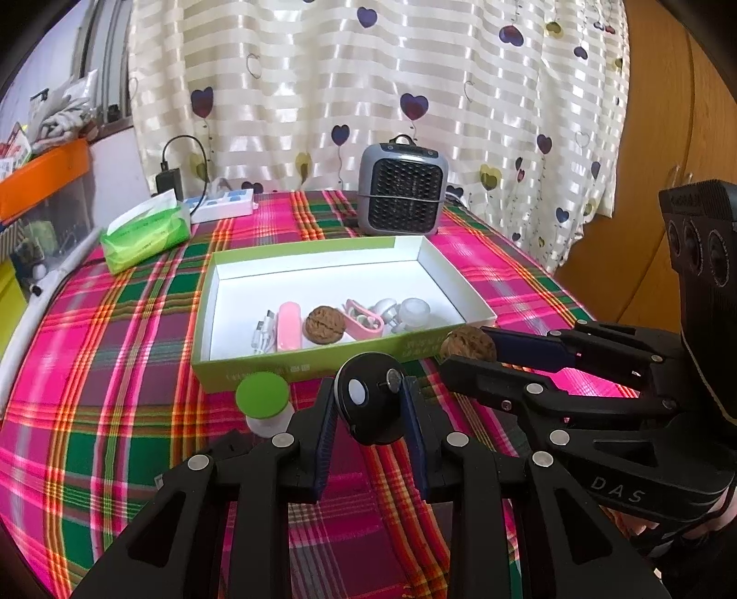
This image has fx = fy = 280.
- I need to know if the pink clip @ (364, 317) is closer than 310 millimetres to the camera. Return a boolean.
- True
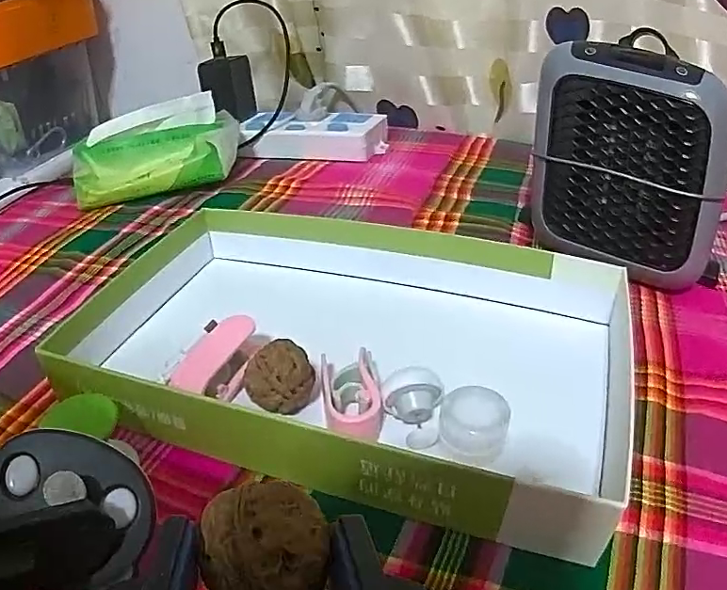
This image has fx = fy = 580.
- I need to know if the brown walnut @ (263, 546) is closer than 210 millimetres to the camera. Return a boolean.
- True
